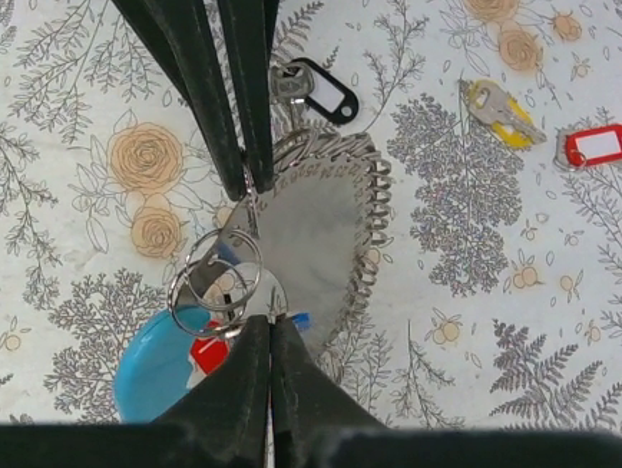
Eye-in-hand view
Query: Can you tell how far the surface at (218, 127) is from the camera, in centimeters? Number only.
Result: 12.7
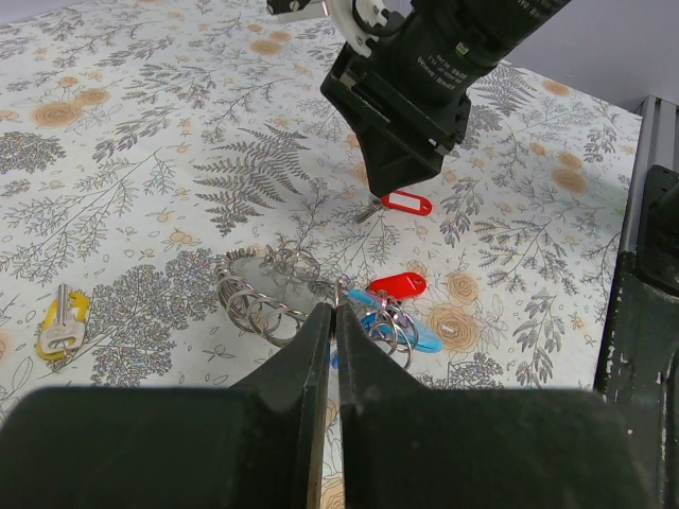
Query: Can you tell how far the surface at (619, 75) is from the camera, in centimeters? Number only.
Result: 62.3
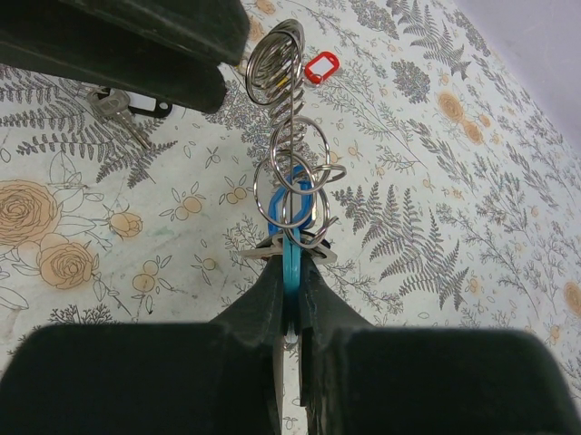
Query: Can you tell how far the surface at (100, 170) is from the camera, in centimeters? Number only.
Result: 22.6
